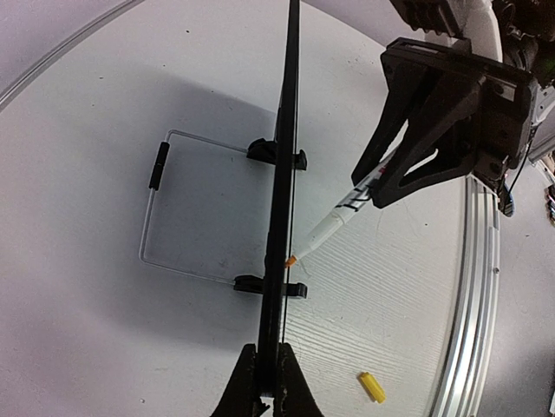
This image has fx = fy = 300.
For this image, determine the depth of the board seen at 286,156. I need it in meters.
0.099 m
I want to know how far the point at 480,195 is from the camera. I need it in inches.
18.0 in
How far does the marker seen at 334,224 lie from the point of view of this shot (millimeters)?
142 mm
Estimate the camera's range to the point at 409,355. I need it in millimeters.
304 mm
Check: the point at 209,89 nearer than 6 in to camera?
no
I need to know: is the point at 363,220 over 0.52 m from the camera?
no
